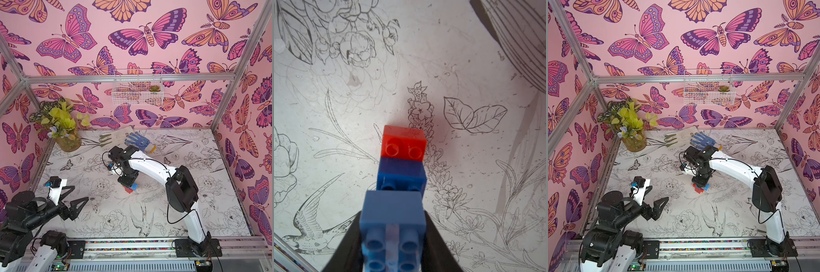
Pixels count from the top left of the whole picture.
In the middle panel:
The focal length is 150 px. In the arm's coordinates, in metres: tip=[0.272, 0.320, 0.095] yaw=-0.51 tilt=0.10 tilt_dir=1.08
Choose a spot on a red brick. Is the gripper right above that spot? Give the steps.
Red brick: at (404, 143)
Where the gripper would land: (392, 220)
Error right in the image ≈ 0.007 m
Error up in the image ≈ 0.036 m
Image right, in the arm's axes = (cos(yaw), sin(yaw)) = (cos(-0.51), sin(-0.51)) = (0.873, -0.488)
Image up, in the arm's axes = (-sin(yaw), cos(yaw)) = (0.488, 0.873)
Move = error right · image right + error up · image up = 0.007 · (0.873, -0.488) + 0.036 · (0.488, 0.873) = (0.024, 0.028) m
Target = tip + move = (0.272, 0.320) + (0.024, 0.028) = (0.296, 0.348) m
Length of the move = √(0.024² + 0.028²) = 0.037 m
Lined up (within 0.02 m)? 0.037 ≥ 0.02, so no
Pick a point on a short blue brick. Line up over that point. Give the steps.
Short blue brick: at (392, 212)
Where the gripper would land: (392, 220)
Error right in the image ≈ 0.000 m
Error up in the image ≈ 0.019 m
Image right, in the arm's axes = (cos(yaw), sin(yaw)) = (cos(-0.51), sin(-0.51)) = (0.873, -0.488)
Image up, in the arm's axes = (-sin(yaw), cos(yaw)) = (0.488, 0.873)
Move = error right · image right + error up · image up = 0.000 · (0.873, -0.488) + 0.019 · (0.488, 0.873) = (0.009, 0.017) m
Target = tip + move = (0.272, 0.320) + (0.009, 0.017) = (0.281, 0.337) m
Length of the move = √(0.009² + 0.017²) = 0.019 m
Lined up before the move (within 0.02 m)? 0.019 < 0.02, so yes
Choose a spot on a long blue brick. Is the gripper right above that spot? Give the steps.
Long blue brick: at (402, 175)
Where the gripper would land: (392, 220)
Error right in the image ≈ 0.006 m
Error up in the image ≈ 0.023 m
Image right, in the arm's axes = (cos(yaw), sin(yaw)) = (cos(-0.51), sin(-0.51)) = (0.873, -0.488)
Image up, in the arm's axes = (-sin(yaw), cos(yaw)) = (0.488, 0.873)
Move = error right · image right + error up · image up = 0.006 · (0.873, -0.488) + 0.023 · (0.488, 0.873) = (0.016, 0.017) m
Target = tip + move = (0.272, 0.320) + (0.016, 0.017) = (0.288, 0.337) m
Length of the move = √(0.016² + 0.017²) = 0.023 m
Lined up (within 0.02 m)? 0.023 ≥ 0.02, so no
